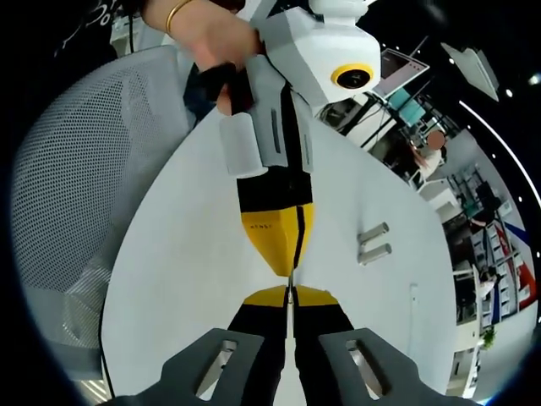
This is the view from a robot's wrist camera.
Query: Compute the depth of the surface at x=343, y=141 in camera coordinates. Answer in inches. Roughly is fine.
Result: The distance between the lens and the surface at x=343, y=141 is 20 inches.
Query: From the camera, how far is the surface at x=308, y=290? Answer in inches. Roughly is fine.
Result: The picture puts the surface at x=308, y=290 at a depth of 4 inches.
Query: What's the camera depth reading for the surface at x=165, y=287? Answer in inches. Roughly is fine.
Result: In camera coordinates, the surface at x=165, y=287 has a depth of 6 inches.
